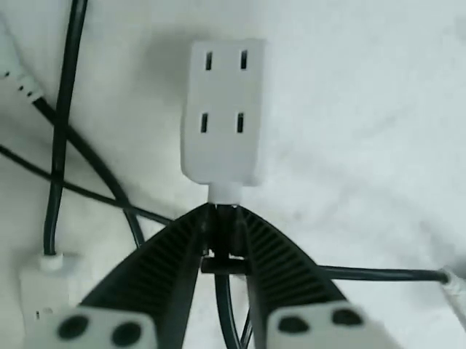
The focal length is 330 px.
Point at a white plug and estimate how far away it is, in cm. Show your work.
Position in the image: (223, 125)
Opposite edges: (220, 204), (228, 41)
Apparent size = sqrt((228 - 220)^2 + (204 - 41)^2) = 163 px
True size ≈ 6.7 cm
Depth = focal length * true size / apparent size = 330 * 6.7 / 163 = 13.6 cm
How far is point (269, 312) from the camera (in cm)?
9.2
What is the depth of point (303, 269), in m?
0.11
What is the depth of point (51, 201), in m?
0.16
